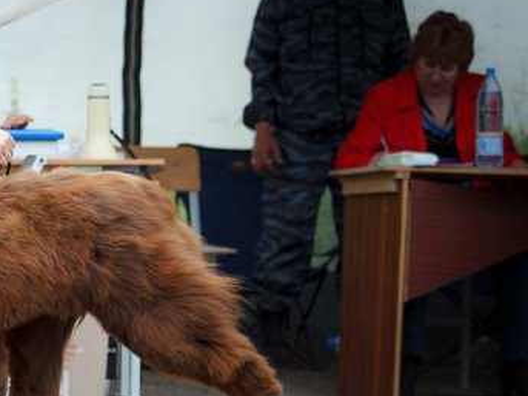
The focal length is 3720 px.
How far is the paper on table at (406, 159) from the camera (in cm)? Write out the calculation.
Edge pixels: (373, 161), (439, 161)
Real size ≈ 29.9 cm
Size in pixels = 439 − 373 = 66 px
Depth = focal length × real size ÷ size in pixels = 3720 × 29.9 ÷ 66 = 1685.3 cm
